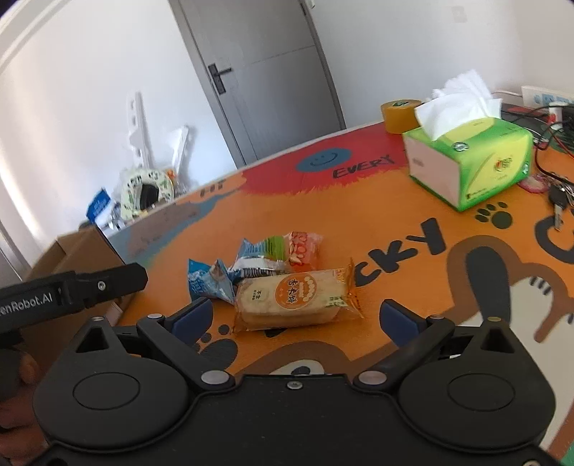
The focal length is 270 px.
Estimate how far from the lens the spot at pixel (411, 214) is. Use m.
0.247 m.
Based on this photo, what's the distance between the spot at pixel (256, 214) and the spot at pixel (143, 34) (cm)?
186.5 cm.
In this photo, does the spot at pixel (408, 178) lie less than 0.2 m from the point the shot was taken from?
No.
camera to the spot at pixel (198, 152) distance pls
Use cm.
175.6 cm.
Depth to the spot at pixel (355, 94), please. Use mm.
1432 mm.
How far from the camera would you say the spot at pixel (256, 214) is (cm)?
34.7 cm.
